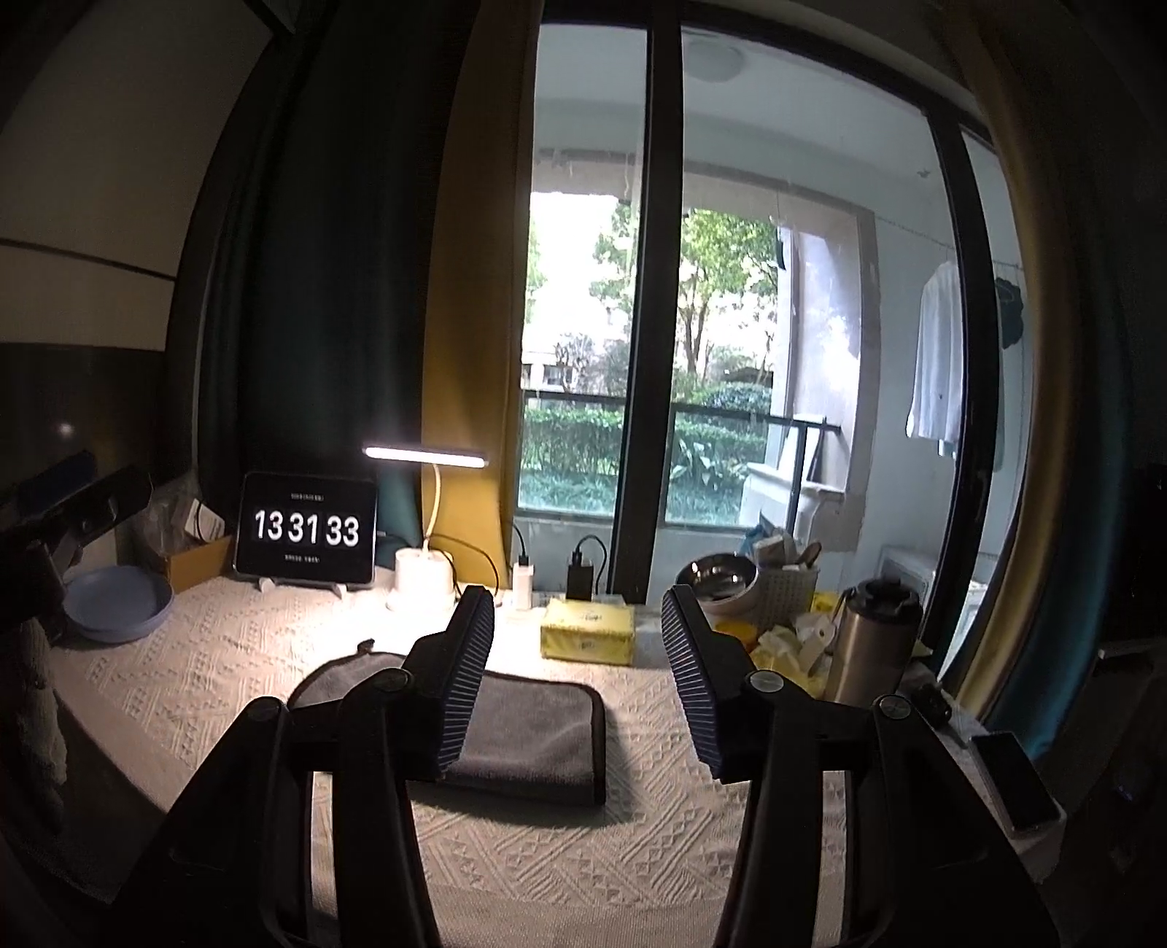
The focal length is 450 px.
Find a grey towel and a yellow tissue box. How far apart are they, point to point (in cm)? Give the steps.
Grey towel: pixel (532, 735), depth ≈ 37.6 cm
Yellow tissue box: pixel (577, 630), depth ≈ 53.8 cm
Gap across the image ≈ 6.9 cm
Depth gap = 53.8 - 37.6 = 16.2 cm
Distance = √(gap across the image² + depth gap²) = √(6.9² + 16.2²) = 17.6 cm
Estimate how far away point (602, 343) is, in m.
1.082
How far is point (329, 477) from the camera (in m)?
0.677
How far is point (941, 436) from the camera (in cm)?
137.3
